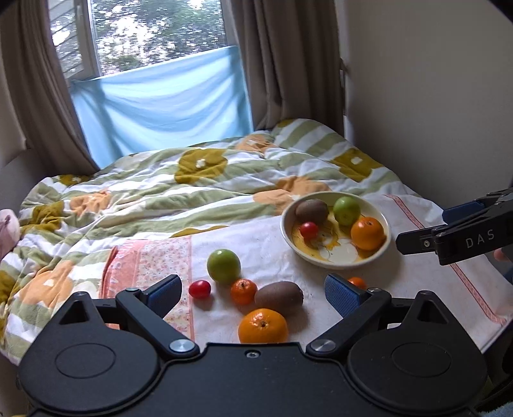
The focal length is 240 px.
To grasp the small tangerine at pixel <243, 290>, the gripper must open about 3.7 cm.
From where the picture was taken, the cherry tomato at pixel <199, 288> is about 34.4 cm away.
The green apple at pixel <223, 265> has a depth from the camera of 34.9 cm.
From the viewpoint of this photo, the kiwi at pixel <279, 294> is 30.5 cm away.
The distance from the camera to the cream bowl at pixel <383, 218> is 39.4 cm.
